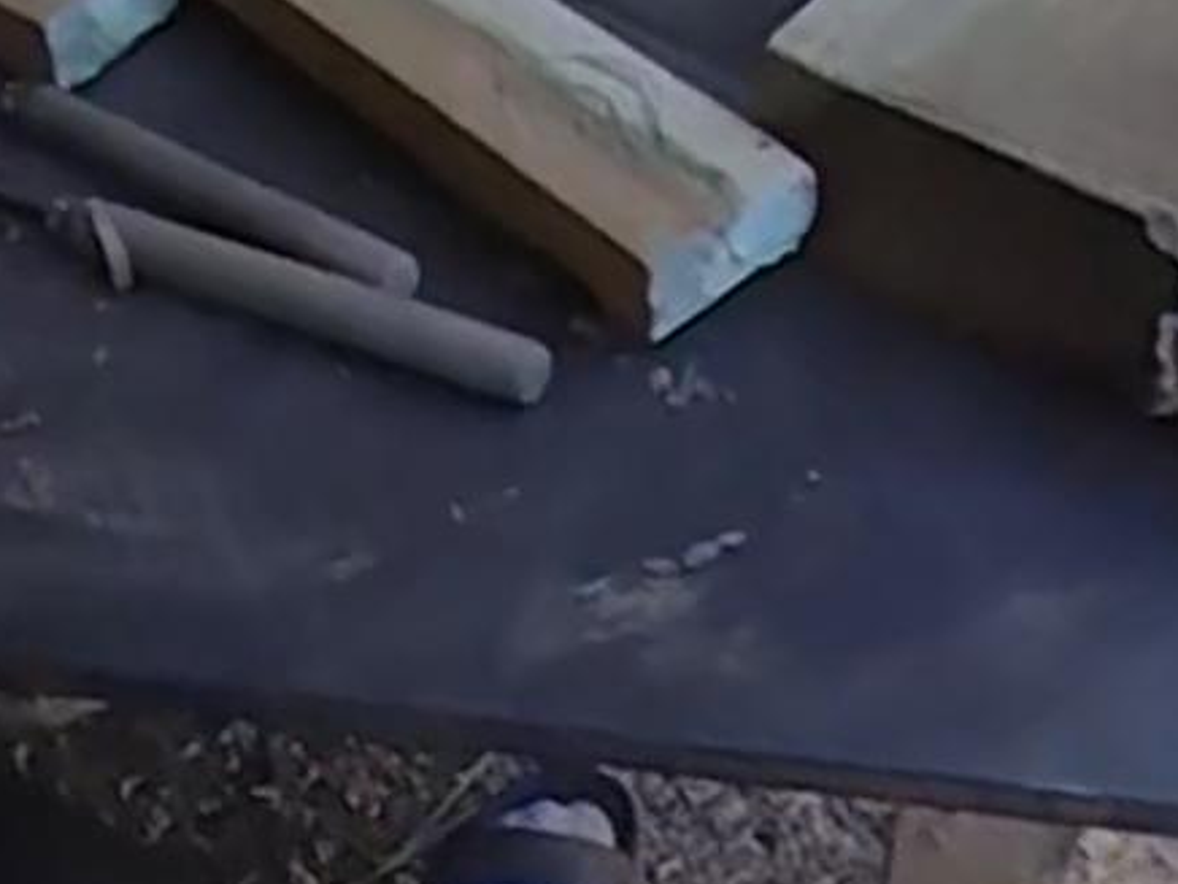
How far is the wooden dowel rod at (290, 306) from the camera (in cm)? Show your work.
Edges: (88, 234), (548, 384)
Actual span ≈ 9.3 cm
Span in the image = √((548 - 88)² + (384 - 234)²) = 484 px
Focal length ≈ 1970 px
Distance from the camera = focal length × actual span / span in the image = 1970 × 9.3 / 484 = 37.9 cm
